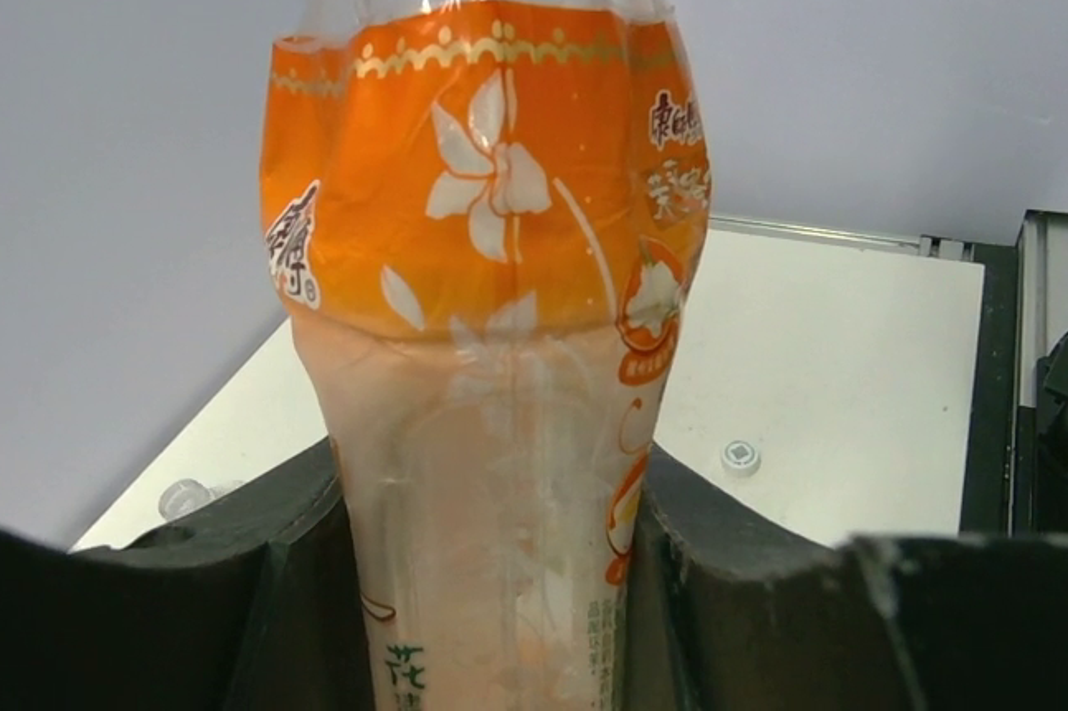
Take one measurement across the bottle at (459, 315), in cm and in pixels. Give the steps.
Real size ≈ 4.1 cm
Edge pixels: (291, 315), (680, 315)
Apparent size = 680 - 291 = 389 px
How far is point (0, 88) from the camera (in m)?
0.540
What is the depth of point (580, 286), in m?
0.067
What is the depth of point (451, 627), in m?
0.084
